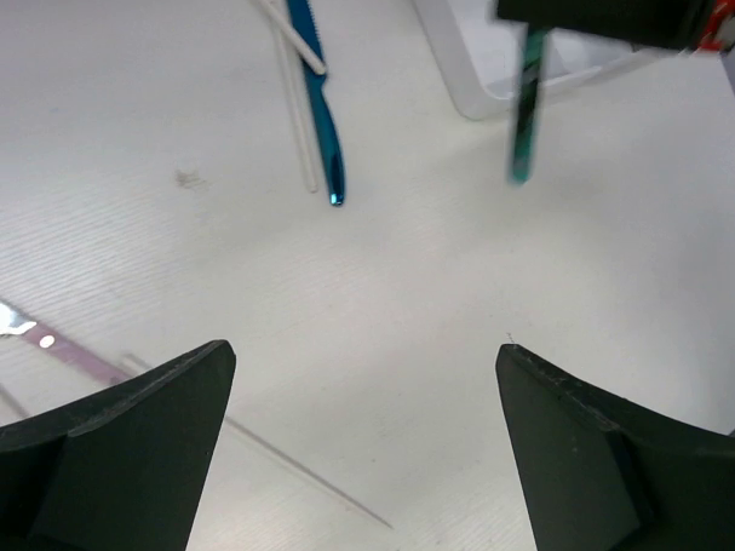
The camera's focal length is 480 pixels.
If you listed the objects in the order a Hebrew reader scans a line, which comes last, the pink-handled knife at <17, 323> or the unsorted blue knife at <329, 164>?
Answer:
the pink-handled knife
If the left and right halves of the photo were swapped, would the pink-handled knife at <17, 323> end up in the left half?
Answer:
no
